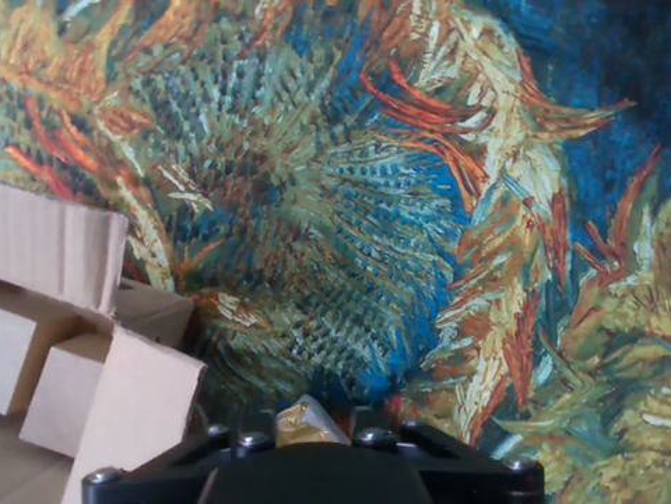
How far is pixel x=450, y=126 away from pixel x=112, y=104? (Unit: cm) 23.7 centimetres.
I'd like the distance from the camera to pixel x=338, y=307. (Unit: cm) 43.1 centimetres.
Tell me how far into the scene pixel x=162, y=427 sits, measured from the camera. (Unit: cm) 27.7 centimetres.
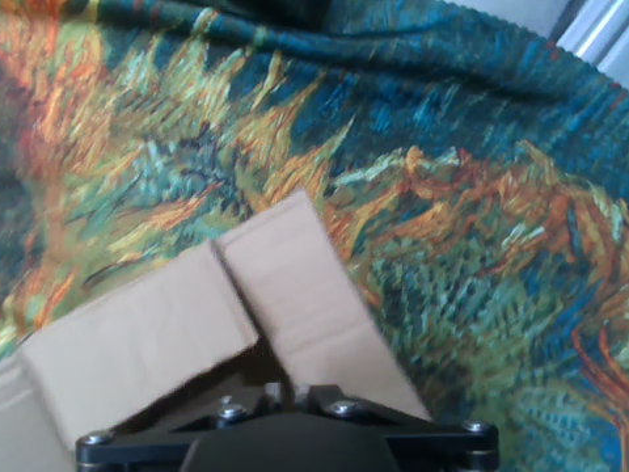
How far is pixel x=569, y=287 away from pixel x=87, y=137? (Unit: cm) 37.5 centimetres.
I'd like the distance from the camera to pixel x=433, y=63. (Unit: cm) 42.0 centimetres.
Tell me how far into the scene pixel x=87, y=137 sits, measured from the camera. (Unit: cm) 42.0 centimetres.
